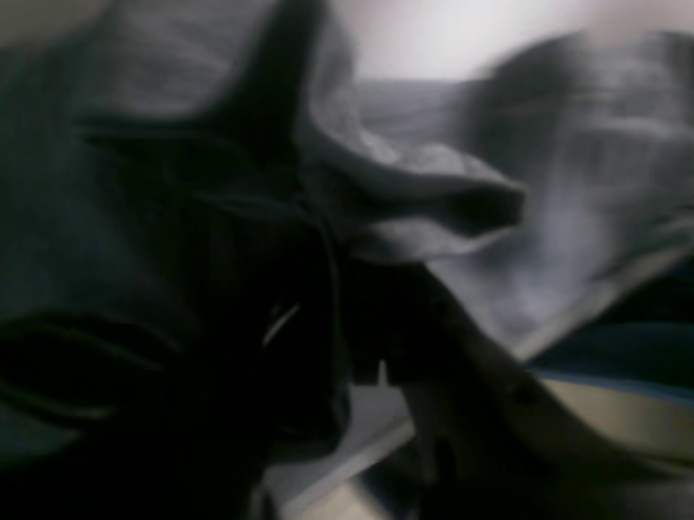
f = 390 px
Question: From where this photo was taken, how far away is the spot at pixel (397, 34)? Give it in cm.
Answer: Depth: 21.8 cm.

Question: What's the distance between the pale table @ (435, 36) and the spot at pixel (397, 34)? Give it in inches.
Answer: Approximately 1.0 in.

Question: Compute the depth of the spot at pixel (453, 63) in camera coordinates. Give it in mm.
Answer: Its depth is about 224 mm.

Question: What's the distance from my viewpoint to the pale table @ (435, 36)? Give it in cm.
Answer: Its depth is about 22.5 cm.

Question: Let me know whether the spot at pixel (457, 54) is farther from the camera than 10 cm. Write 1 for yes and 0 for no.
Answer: 1

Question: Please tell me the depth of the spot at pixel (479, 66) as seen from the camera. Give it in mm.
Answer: Maybe 229 mm.

